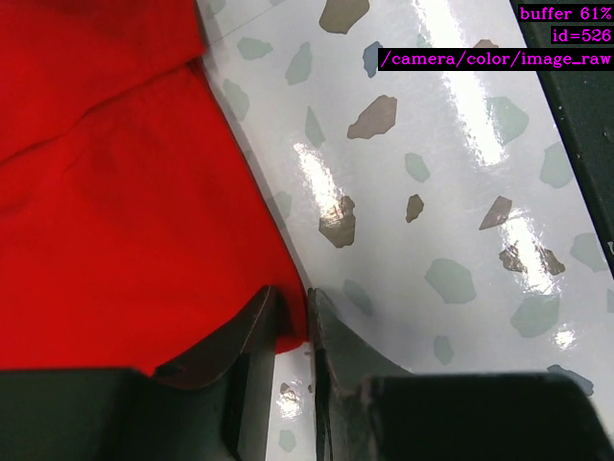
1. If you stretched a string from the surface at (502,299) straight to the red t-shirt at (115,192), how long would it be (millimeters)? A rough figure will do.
158
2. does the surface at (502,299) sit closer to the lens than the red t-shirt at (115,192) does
yes
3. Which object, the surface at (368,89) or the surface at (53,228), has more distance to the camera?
surface at (53,228)
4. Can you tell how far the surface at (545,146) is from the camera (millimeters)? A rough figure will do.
124
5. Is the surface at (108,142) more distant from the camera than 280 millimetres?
no
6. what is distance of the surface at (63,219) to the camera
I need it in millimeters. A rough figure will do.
163
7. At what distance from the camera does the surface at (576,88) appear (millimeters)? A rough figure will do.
118
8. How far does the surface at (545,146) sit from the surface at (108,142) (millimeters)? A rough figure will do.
166
